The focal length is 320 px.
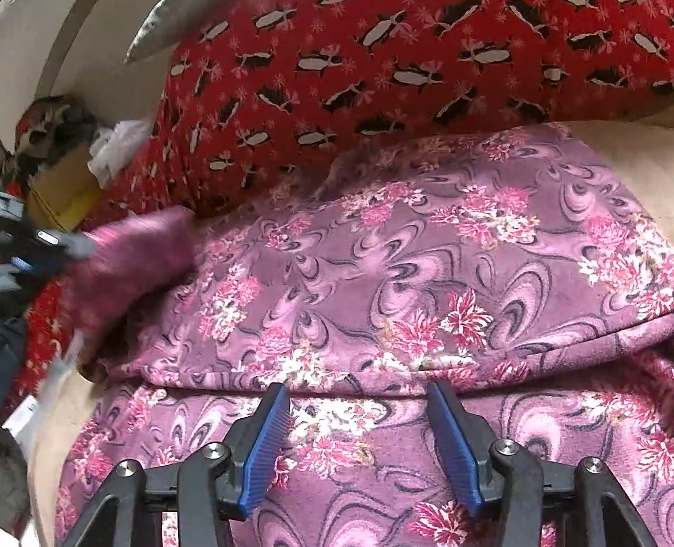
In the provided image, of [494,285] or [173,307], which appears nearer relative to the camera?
[494,285]

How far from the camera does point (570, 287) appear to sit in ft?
0.316

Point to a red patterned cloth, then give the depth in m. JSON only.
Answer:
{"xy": [452, 49], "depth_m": 0.245}

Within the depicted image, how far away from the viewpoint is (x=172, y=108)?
387 mm

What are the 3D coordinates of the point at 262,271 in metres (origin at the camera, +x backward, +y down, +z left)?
(-0.209, -0.002, 0.050)

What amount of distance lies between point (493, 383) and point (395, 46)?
0.324 metres

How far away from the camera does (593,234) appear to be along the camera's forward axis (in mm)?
105

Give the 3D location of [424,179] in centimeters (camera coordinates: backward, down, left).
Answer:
(-20.5, -6.6, -5.9)

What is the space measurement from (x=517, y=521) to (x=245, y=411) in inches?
4.81

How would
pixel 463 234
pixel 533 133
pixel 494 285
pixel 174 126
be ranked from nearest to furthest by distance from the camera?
pixel 494 285 → pixel 463 234 → pixel 533 133 → pixel 174 126

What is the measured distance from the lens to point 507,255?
4.81 inches

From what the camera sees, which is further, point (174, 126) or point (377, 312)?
point (174, 126)

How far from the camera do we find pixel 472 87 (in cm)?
26.8

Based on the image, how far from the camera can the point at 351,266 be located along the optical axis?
167mm

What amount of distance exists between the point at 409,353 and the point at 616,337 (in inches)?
3.14

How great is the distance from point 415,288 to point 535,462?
90 millimetres

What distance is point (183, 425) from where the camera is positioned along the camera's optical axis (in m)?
0.144

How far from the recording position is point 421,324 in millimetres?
122

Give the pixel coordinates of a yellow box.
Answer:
(63, 192)
